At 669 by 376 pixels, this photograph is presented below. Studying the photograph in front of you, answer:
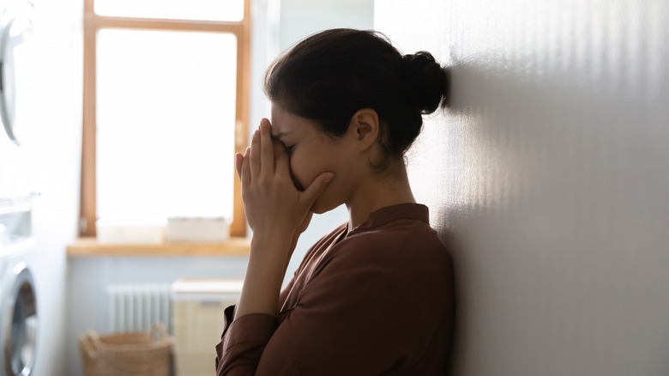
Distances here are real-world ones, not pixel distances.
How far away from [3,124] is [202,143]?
1686mm

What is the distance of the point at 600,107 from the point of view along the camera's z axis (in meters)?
0.52

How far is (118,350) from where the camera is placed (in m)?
3.38

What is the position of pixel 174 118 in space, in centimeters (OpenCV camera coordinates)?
(-94, -41, 414)

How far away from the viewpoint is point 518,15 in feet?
2.37

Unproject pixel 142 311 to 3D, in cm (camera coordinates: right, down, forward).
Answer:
(-105, 67, 388)

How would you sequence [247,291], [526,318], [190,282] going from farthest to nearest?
1. [190,282]
2. [247,291]
3. [526,318]

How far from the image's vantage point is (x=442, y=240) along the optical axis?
1063 millimetres

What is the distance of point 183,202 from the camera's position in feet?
13.6

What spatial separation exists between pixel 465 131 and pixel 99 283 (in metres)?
3.33

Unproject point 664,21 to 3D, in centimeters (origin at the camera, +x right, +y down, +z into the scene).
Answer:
(20, -10, 43)

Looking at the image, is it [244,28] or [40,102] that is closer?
[40,102]

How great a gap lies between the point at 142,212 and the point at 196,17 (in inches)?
46.1

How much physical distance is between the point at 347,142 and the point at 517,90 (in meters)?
0.34

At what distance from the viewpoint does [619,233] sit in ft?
1.60

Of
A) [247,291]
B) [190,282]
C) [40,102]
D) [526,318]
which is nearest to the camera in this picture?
[526,318]

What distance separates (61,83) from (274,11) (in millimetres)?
1176

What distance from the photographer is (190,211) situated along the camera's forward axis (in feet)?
13.7

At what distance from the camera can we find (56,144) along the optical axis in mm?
3479

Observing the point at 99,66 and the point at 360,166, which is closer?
the point at 360,166

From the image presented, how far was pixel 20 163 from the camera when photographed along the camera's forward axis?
9.10 ft

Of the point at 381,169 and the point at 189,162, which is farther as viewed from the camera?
the point at 189,162

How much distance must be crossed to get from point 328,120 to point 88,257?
3.17 meters
